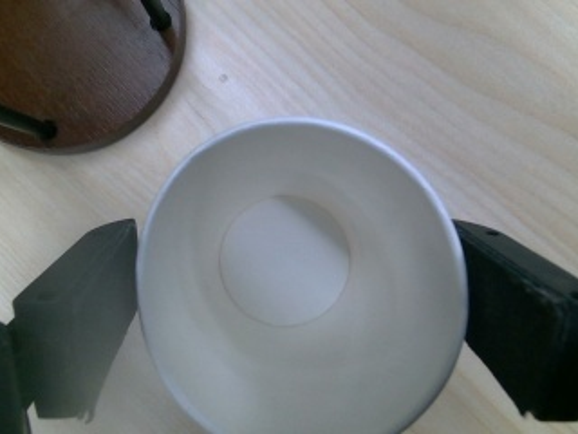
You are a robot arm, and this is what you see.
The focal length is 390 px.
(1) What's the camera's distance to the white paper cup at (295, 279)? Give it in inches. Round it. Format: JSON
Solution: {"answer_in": 6}
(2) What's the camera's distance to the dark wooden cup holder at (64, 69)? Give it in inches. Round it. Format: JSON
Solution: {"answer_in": 6}
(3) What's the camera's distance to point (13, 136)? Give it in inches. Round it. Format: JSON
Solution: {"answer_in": 6}
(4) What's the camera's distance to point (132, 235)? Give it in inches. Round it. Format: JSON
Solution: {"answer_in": 4}
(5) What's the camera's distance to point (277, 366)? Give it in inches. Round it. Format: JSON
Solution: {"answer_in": 4}
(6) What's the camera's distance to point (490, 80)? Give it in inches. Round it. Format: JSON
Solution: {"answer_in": 7}
